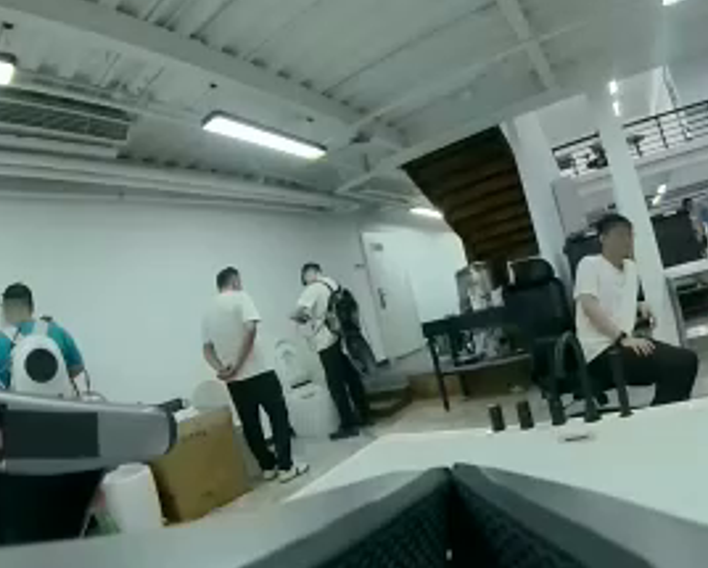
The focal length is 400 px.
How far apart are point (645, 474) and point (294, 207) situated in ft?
16.25

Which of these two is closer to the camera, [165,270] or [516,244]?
[165,270]

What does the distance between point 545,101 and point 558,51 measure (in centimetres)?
53.8

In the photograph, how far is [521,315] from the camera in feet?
7.41

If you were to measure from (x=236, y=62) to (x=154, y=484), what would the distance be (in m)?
2.85

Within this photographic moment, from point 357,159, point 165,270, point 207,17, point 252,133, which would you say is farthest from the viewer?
point 357,159

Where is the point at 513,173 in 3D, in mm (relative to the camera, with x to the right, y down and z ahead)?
(1940, -1394, 4546)

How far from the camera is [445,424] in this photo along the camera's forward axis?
3.35 meters

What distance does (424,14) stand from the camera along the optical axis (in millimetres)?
2395

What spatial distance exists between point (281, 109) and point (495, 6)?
6.474 feet

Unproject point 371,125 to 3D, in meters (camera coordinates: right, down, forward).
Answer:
(0.129, -1.549, 3.770)

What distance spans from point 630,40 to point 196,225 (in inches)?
181.34

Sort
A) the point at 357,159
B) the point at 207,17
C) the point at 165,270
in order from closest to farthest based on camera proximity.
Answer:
the point at 207,17
the point at 165,270
the point at 357,159

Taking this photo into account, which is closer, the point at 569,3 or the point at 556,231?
the point at 569,3

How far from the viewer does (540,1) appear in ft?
7.45

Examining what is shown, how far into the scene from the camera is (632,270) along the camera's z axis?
1915mm

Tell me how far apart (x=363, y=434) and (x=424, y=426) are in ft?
2.10

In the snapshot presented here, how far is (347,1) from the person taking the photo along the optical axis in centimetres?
220.6

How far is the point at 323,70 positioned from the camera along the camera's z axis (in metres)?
2.93

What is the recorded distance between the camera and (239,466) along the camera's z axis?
287.7 centimetres

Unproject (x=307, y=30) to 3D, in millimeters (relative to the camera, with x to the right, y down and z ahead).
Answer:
(-370, -1672, 2436)

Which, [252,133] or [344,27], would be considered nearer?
[344,27]

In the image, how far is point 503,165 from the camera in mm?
4470
